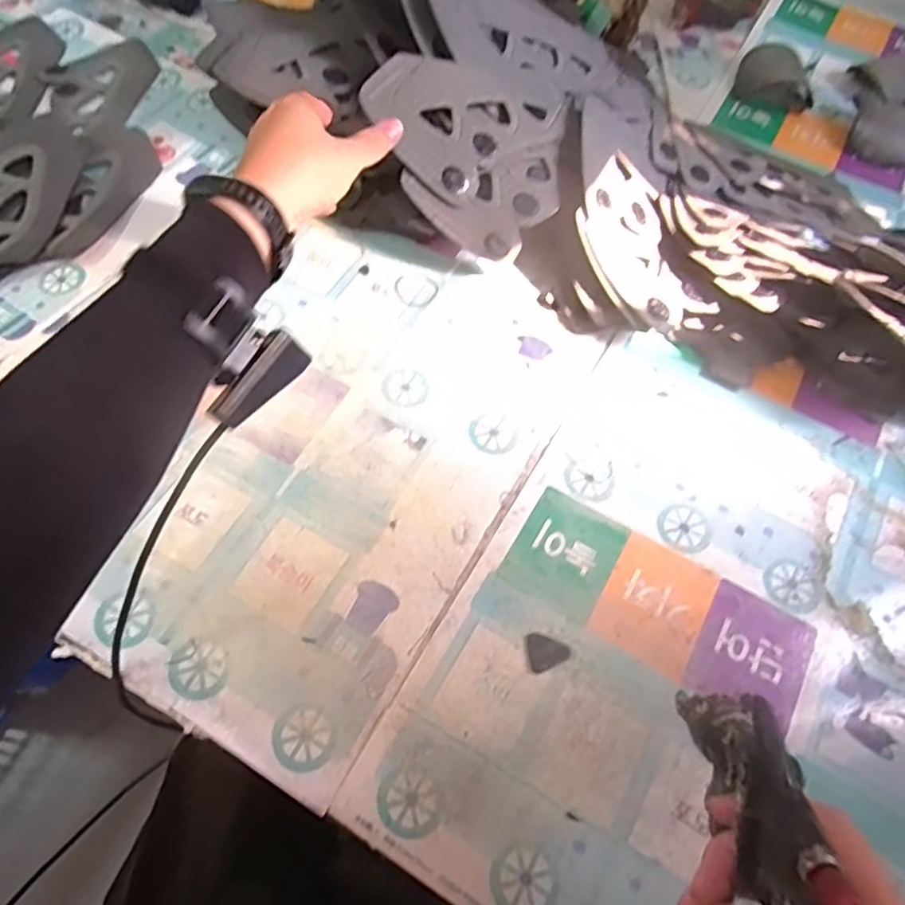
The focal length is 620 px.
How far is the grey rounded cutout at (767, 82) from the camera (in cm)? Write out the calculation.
Edge pixels: (731, 91), (811, 91)
Real size ≈ 9.4 cm
Size in pixels = 811 - 731 = 80 px
Depth = focal length * real size / size in pixels = 620 * 9.4 / 80 = 72.8 cm
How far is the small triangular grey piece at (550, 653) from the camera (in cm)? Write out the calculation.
Edge pixels: (524, 653), (571, 653)
Real size ≈ 3.2 cm
Size in pixels = 571 - 524 = 47 px
Depth = focal length * real size / size in pixels = 620 * 3.2 / 47 = 42.2 cm
